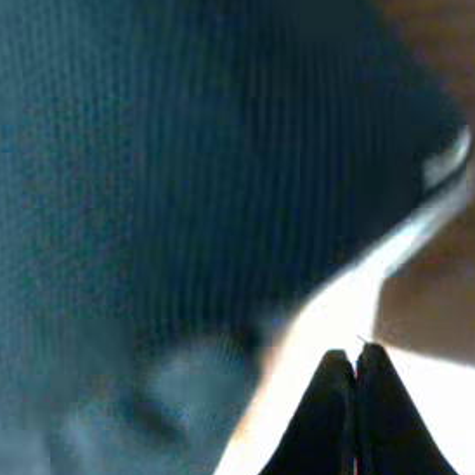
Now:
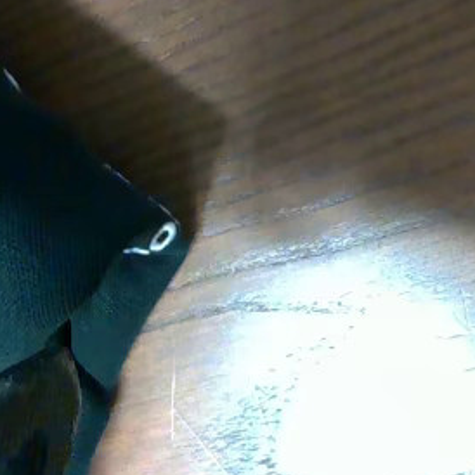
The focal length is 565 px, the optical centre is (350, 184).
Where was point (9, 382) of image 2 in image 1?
on the gripper
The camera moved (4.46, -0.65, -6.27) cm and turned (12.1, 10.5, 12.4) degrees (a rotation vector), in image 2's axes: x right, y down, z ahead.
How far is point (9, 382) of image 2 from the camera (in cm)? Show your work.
Match in image 1: it moves with the camera, so can't triangulate
Estimated depth ≈ 8.1 cm
